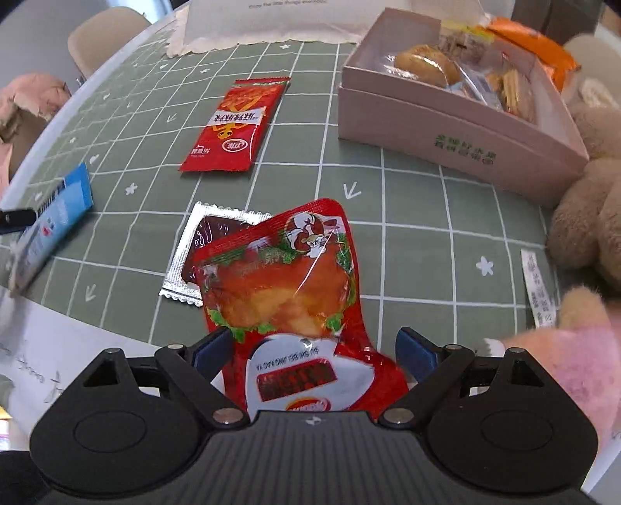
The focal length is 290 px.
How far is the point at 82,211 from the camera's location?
198mm

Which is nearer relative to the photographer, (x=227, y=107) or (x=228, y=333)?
(x=228, y=333)

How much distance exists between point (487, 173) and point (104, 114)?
463mm

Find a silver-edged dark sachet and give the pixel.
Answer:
[193,256]

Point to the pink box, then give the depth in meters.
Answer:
[458, 128], 0.167 meters

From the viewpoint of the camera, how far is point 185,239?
7.47 inches

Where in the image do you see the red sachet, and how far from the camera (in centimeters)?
(236,124), 22.4 centimeters

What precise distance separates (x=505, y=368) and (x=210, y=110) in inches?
12.08

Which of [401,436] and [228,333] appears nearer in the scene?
[401,436]

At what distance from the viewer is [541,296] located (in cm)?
14.8

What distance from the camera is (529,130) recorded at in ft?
0.458

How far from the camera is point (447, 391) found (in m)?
0.063

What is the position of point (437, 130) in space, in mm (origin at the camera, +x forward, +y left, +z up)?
(176, -87, 93)

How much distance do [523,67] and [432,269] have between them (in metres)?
0.290

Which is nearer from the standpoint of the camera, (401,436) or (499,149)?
(401,436)

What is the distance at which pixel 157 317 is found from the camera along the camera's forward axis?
0.168 meters

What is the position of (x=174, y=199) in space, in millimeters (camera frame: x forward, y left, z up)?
(207, 111, 50)

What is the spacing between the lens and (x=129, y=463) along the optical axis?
0.033m

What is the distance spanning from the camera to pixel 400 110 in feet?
0.570

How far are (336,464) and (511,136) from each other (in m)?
0.211

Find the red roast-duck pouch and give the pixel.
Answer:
[287, 287]
